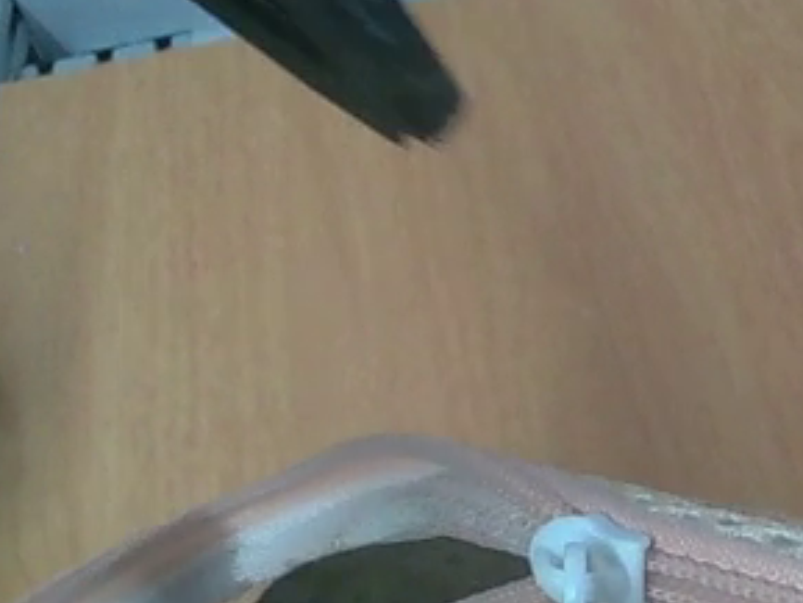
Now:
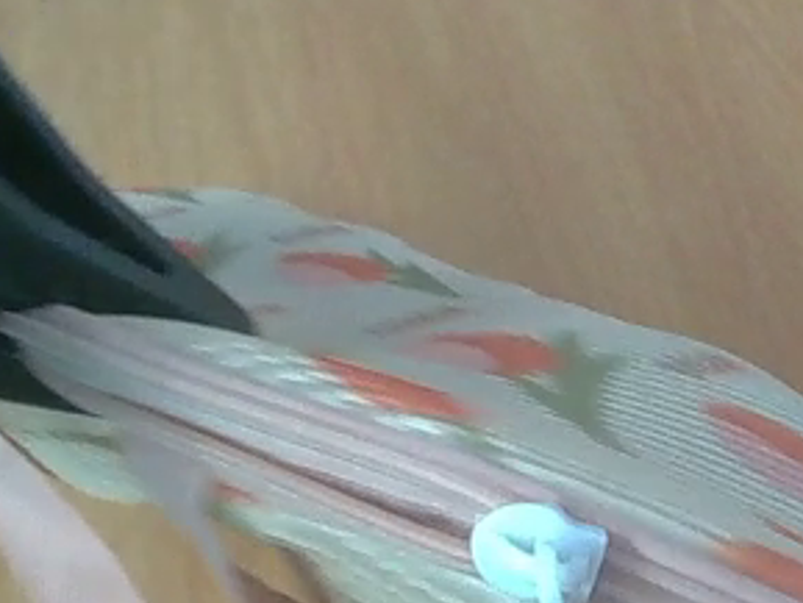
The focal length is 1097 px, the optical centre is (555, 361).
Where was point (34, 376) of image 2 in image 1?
moved
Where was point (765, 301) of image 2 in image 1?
out of view
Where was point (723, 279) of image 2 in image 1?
out of view
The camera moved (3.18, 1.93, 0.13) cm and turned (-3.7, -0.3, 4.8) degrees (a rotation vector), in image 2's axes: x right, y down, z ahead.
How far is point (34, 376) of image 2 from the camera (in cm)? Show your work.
Match in image 1: it moved, so can't triangulate
Depth by eye: about 13.7 cm
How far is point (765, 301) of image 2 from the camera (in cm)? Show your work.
Match in image 1: out of view, so can't triangulate
Depth by eye: about 33.7 cm
